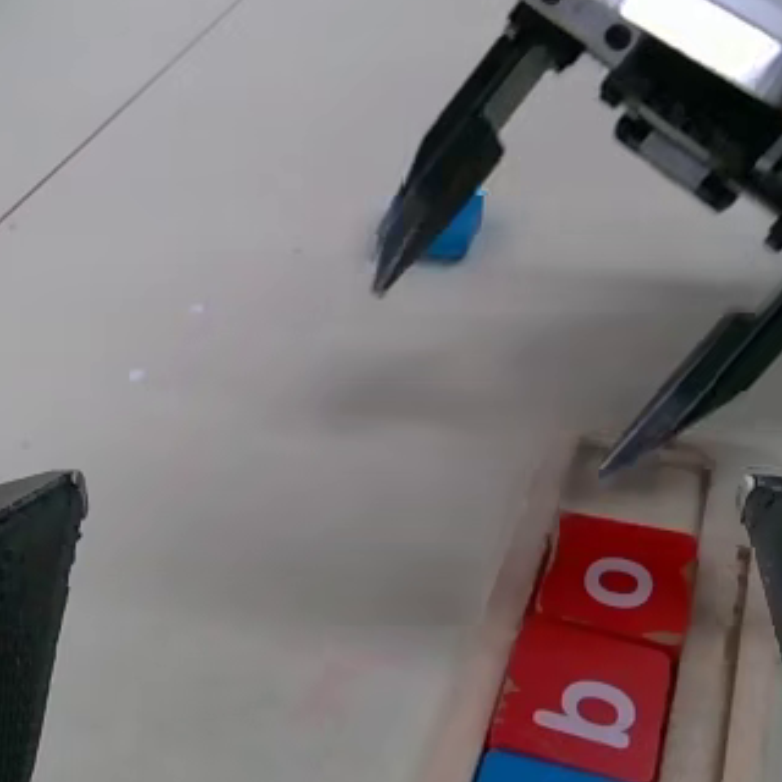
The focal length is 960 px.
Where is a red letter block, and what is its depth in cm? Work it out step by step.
Location: (582, 705)
Endpoints: (506, 679), (662, 720)
Span in the image = √((662 - 506)² + (720 - 679)²) = 161 px
True span ≈ 3.1 cm
Depth = focal length × true span / span in the image = 960 × 3.1 / 161 = 18.5 cm
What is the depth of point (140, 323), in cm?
30.7
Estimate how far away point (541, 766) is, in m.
0.18
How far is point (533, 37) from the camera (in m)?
0.23
